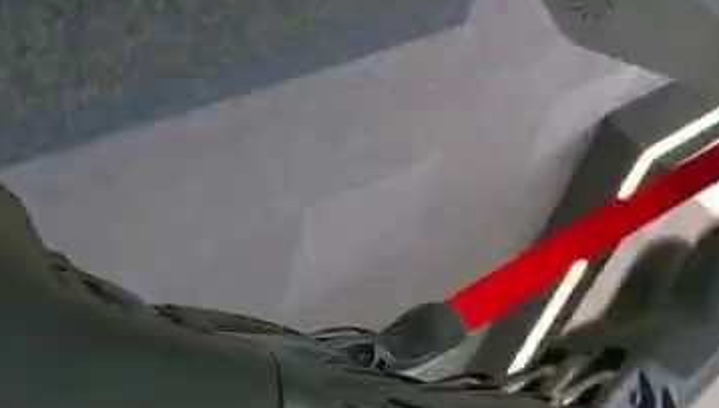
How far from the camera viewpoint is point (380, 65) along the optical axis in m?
2.308

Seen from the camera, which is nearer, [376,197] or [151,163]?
[151,163]

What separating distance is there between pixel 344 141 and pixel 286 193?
0.213 m

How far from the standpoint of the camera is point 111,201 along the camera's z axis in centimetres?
205.8

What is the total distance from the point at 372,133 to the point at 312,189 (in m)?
0.236

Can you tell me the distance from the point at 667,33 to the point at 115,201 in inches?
51.24

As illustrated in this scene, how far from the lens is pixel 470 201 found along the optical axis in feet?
11.279

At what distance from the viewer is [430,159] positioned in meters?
2.933

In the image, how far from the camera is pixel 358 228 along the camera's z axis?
296.8 cm

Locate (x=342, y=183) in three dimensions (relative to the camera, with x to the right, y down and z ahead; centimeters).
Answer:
(-4.1, -6.1, 266.3)

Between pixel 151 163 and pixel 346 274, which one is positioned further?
pixel 346 274

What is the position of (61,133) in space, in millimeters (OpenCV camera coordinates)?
(-547, -137, 1797)

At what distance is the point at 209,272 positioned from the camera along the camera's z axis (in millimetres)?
2571

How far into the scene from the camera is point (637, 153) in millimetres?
3757

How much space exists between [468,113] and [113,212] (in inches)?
48.21

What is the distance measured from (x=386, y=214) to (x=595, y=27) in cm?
170.7

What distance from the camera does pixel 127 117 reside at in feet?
6.147

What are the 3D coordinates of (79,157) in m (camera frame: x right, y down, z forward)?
(-0.539, -0.096, 1.882)

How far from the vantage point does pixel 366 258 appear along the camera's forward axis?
318.8 cm

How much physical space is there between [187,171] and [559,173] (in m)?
2.199
